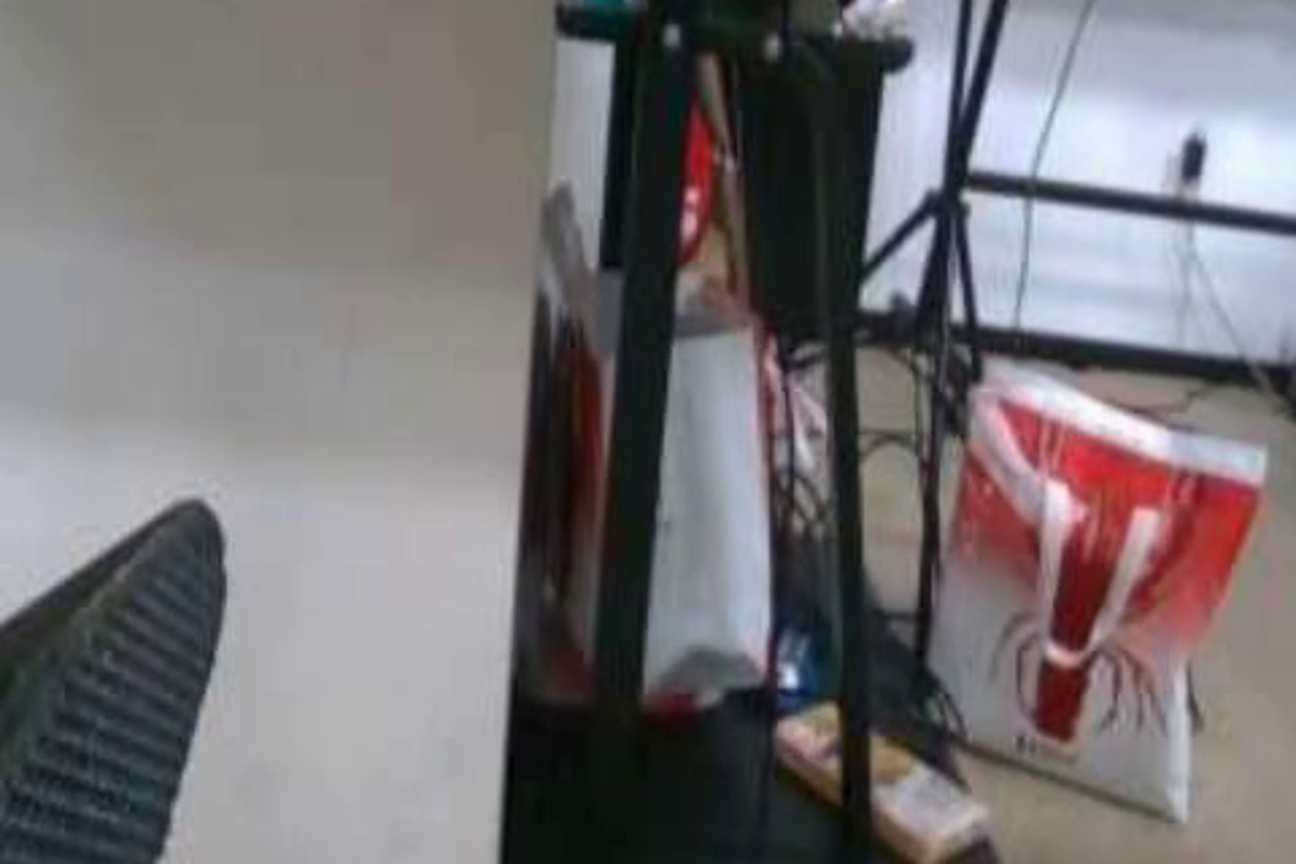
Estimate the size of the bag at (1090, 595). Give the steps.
Real size ≈ 26.7 cm
Edges: (946, 562), (1212, 623)
Size in pixels = √((1212 − 946)² + (623 − 562)²) = 273 px
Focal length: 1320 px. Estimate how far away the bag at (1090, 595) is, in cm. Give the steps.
Distance from the camera = focal length × real size ÷ size in pixels = 1320 × 26.7 ÷ 273 = 129.1 cm
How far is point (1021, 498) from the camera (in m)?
1.36
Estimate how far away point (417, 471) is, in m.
0.85
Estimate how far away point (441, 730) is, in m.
0.89
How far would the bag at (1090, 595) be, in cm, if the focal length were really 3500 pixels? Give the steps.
Distance from the camera = focal length × real size ÷ size in pixels = 3500 × 26.7 ÷ 273 = 342.3 cm
